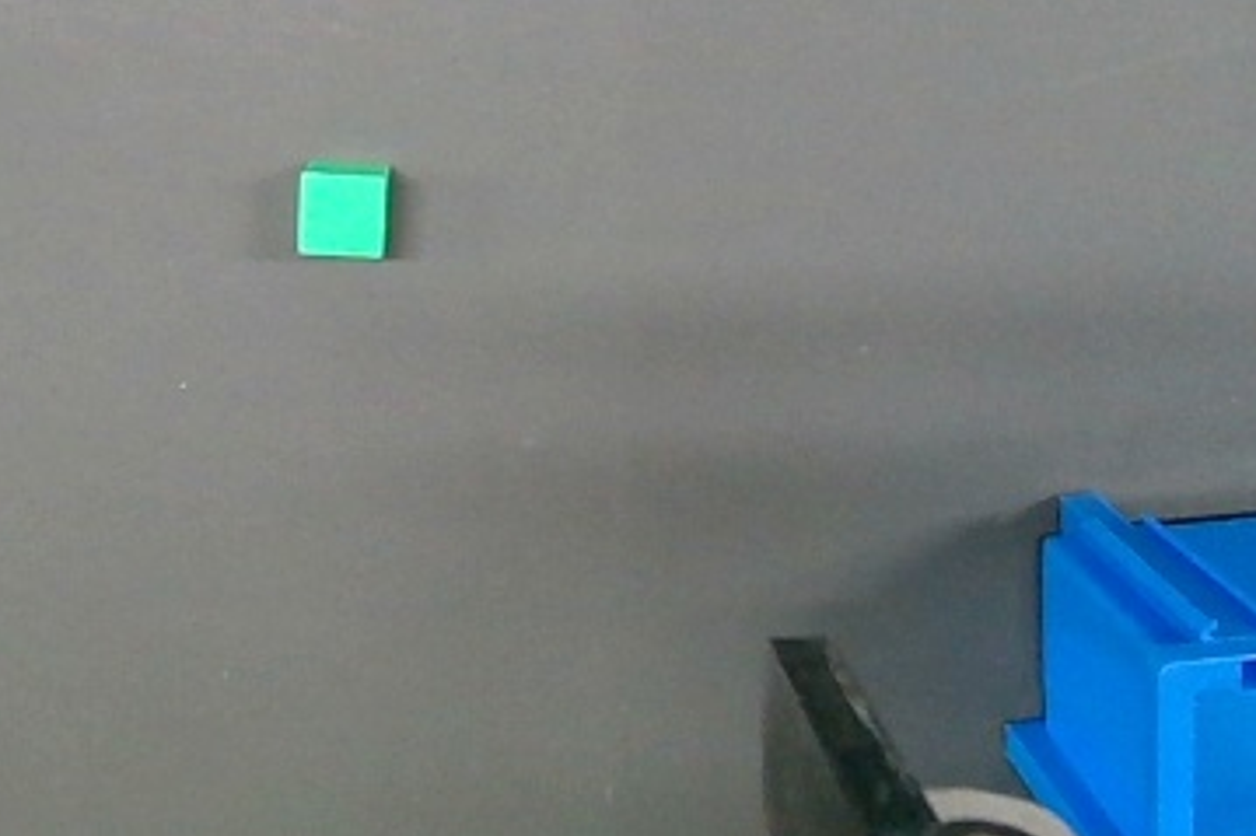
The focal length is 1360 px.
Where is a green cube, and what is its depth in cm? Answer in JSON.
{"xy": [344, 190], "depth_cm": 57.8}
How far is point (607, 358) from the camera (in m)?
0.614
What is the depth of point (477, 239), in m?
0.605
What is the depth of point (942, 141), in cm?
59.5
